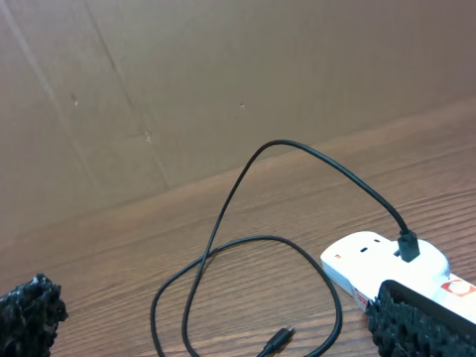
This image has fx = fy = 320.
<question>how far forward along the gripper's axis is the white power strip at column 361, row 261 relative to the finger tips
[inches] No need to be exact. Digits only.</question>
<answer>6</answer>
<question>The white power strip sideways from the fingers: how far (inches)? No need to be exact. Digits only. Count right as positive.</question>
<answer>5</answer>
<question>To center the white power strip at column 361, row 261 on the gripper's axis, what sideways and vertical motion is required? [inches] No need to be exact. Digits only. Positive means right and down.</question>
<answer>[5, 5]</answer>
